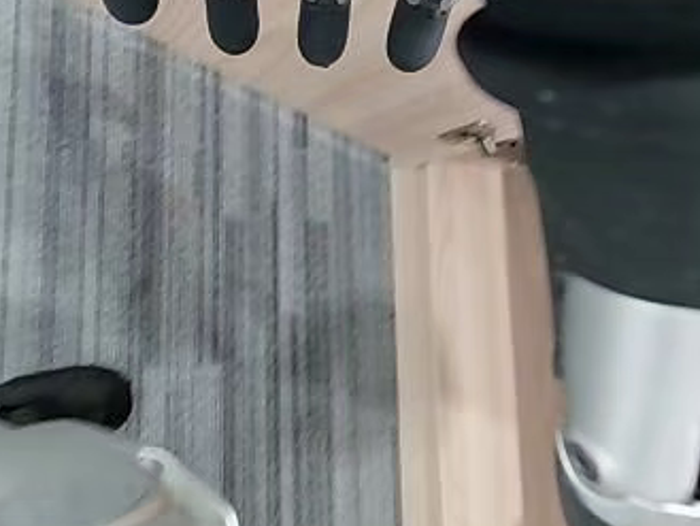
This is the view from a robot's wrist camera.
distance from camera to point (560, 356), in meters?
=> The depth is 0.092 meters.
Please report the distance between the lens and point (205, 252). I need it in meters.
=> Its depth is about 0.623 meters.
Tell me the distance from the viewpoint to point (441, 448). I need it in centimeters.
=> Its depth is about 68.2 centimeters.
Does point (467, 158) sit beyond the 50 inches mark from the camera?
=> No.
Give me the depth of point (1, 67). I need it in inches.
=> 21.0 inches from the camera.
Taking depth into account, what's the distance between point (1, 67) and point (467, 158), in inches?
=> I'd say 18.2 inches.
